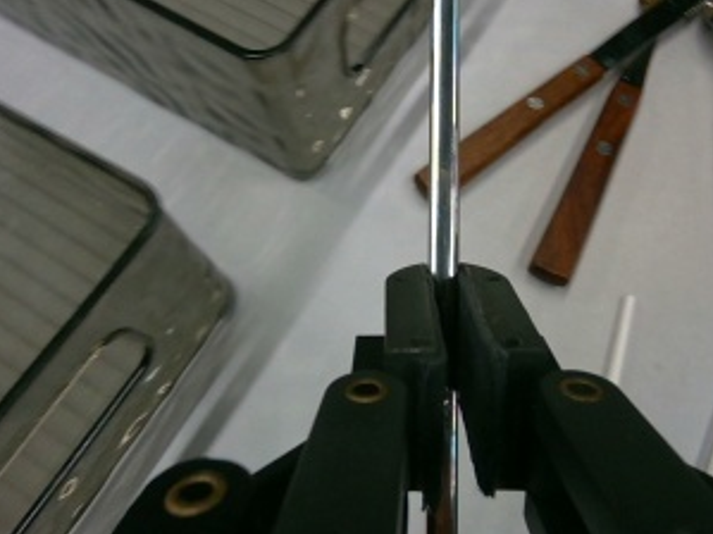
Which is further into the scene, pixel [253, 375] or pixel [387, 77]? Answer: Pixel [387, 77].
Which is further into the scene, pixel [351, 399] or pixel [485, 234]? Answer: Pixel [485, 234].
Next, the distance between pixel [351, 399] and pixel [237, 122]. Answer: 6.5 in.
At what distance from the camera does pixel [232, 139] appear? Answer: 8.9 in.
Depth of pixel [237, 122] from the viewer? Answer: 8.1 in.
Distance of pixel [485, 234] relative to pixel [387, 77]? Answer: 3.4 in.
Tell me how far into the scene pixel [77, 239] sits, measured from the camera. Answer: 8.8 in.
